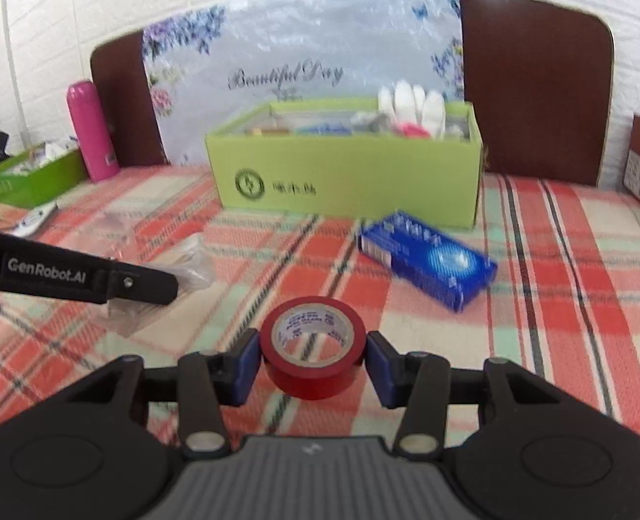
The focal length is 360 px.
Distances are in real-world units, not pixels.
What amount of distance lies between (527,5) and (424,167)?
0.278 metres

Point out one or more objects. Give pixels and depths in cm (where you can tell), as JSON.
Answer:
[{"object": "red tape roll", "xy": [312, 347]}, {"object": "pink bottle", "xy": [89, 137], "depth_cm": 54.2}, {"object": "green box", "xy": [344, 182], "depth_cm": 33.9}]

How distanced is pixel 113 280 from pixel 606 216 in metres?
0.455

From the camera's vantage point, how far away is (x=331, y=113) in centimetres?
45.6

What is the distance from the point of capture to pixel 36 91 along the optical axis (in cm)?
61.9

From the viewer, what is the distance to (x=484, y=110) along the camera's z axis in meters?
0.401

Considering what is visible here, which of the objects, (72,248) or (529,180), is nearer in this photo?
(72,248)

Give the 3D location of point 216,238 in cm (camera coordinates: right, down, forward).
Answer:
(-10.4, -2.2, 35.8)

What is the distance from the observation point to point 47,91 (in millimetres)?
612

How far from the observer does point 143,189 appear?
0.498 metres

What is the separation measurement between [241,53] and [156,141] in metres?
0.236

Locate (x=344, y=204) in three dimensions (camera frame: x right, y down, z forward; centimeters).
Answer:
(2.4, -5.4, 35.5)

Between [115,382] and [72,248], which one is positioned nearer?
[115,382]

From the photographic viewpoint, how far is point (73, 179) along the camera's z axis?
57.4cm

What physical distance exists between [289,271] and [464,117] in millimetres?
289

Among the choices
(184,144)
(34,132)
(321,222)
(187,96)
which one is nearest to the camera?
(321,222)

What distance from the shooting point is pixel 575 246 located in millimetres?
289

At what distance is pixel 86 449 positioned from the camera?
0.153 ft
